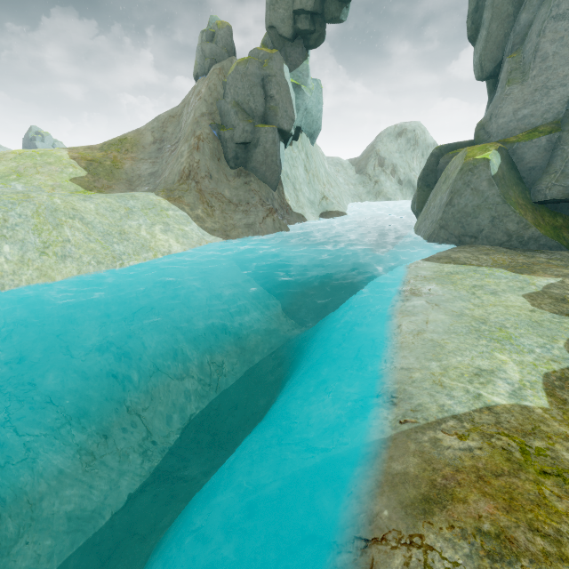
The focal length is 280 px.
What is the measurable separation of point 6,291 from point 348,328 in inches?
567

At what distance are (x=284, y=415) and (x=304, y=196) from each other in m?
26.4

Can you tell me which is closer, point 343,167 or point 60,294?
point 60,294

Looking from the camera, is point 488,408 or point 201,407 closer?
point 488,408

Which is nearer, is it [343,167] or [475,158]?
[475,158]

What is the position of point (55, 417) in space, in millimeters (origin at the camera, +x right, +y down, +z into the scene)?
(-7883, 4577, 9797)

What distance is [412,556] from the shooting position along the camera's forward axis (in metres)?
3.26

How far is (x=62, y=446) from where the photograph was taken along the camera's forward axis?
9.53m

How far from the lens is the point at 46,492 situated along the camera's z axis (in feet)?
29.1

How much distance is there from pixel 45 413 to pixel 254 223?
16.8m

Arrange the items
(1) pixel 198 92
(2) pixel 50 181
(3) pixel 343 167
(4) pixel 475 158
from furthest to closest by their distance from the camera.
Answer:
1. (3) pixel 343 167
2. (1) pixel 198 92
3. (2) pixel 50 181
4. (4) pixel 475 158

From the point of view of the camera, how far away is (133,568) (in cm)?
776

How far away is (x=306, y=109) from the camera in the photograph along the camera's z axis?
27.6 meters

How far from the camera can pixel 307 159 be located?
30.9 m

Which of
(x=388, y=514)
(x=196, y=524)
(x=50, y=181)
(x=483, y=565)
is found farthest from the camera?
(x=50, y=181)

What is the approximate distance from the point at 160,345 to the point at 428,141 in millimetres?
58662

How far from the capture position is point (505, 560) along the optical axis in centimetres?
295

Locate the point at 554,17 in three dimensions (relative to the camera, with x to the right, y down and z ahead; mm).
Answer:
(14456, -14313, 15242)

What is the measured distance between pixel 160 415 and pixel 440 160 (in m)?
25.5

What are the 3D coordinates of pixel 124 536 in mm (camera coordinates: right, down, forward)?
(-5046, 7925, 8945)

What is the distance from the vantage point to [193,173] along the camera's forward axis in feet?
76.8

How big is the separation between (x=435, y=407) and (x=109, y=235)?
1743 cm

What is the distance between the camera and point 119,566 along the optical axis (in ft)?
26.7
